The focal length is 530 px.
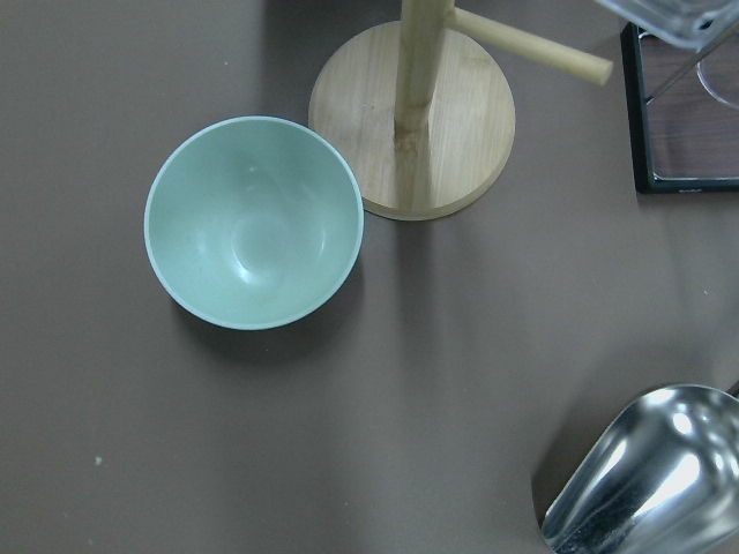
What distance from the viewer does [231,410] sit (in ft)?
1.204

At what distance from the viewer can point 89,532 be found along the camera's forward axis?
1.166 feet

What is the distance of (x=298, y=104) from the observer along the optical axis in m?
0.398

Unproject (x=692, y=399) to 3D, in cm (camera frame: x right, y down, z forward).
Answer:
(20.5, 8.0, 34.1)

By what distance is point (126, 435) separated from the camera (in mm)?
364

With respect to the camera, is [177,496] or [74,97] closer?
[177,496]

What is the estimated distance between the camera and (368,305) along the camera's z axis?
1.236 ft

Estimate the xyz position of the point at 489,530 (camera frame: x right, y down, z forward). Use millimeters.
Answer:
(78, 170, 355)

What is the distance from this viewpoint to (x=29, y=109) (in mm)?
398

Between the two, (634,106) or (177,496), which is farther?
(634,106)

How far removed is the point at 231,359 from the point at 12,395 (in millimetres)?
153

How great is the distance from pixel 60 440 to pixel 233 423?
0.390 feet

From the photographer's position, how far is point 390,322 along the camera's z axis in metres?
0.375

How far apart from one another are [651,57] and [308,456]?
1.248ft

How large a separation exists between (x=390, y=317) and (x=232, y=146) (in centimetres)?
15.7

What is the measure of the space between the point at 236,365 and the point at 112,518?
0.423 ft

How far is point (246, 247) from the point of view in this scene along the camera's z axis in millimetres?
375

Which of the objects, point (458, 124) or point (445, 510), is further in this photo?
point (458, 124)

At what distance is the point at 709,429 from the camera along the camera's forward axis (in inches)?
13.42

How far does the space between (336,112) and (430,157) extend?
0.075 metres

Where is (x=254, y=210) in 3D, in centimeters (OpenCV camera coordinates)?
(-8.2, -4.6, 37.7)
